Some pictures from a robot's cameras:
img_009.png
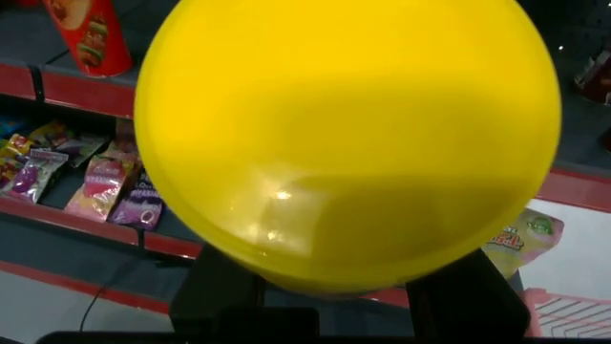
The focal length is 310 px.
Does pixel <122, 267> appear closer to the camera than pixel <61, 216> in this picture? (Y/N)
N

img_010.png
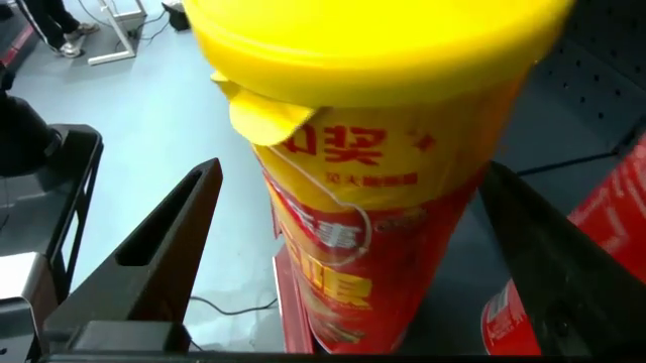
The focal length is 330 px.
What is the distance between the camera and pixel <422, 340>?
around 8.3 inches

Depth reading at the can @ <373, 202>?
around 2.8 inches

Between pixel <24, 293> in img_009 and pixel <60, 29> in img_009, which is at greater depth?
pixel <24, 293> in img_009

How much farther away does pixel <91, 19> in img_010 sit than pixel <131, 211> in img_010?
around 44.0 inches

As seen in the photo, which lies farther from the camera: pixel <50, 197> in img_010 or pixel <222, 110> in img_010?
pixel <222, 110> in img_010

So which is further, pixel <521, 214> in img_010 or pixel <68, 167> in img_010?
pixel <68, 167> in img_010

